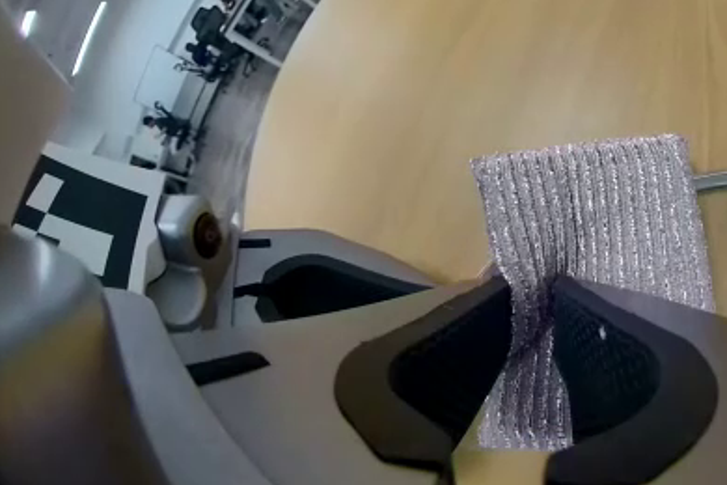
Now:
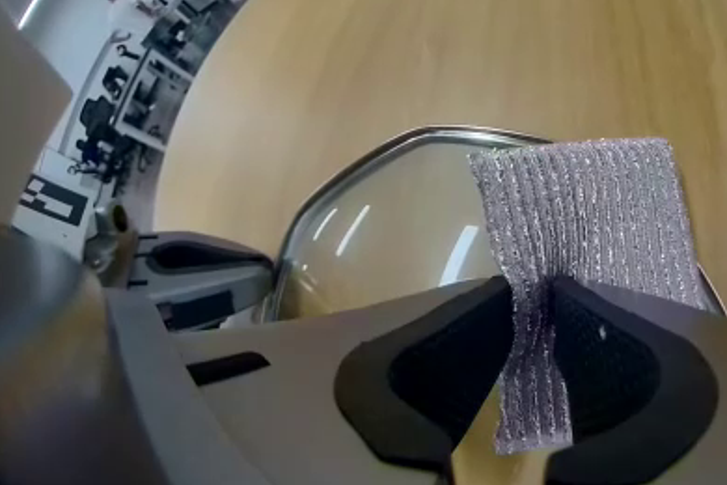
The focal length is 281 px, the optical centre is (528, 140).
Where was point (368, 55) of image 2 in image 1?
[614, 26]
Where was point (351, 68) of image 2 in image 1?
[587, 38]
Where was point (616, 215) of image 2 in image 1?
moved
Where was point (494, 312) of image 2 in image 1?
on the gripper
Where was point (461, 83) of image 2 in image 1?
out of view
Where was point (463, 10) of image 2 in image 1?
out of view
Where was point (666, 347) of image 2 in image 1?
on the gripper
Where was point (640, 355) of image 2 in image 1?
on the gripper
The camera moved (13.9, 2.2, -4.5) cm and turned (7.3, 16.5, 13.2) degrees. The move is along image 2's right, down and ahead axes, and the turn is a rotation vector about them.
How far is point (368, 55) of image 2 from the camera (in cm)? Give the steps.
Match in image 1: (614, 26)
Lens distortion: too large to triangulate
Estimated depth: about 24.0 cm
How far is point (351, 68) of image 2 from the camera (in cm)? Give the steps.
Match in image 1: (587, 38)
Lens distortion: too large to triangulate
Estimated depth: about 23.7 cm
